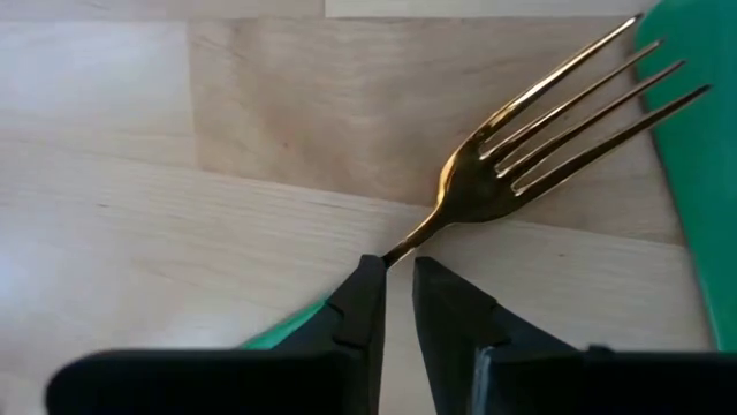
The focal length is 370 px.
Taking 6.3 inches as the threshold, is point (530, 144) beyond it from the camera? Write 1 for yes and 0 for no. 0
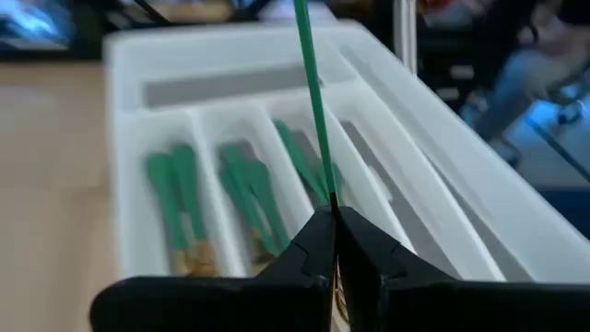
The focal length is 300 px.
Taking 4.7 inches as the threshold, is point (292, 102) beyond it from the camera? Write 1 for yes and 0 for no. 1
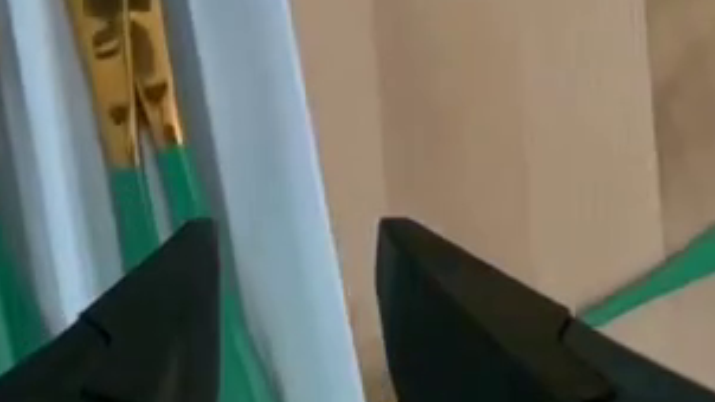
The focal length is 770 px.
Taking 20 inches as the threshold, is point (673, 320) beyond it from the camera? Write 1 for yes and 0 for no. 0
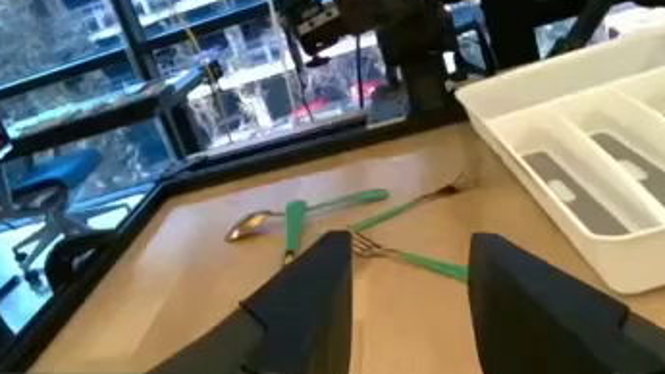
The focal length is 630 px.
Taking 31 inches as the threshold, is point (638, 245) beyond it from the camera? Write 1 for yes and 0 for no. 0
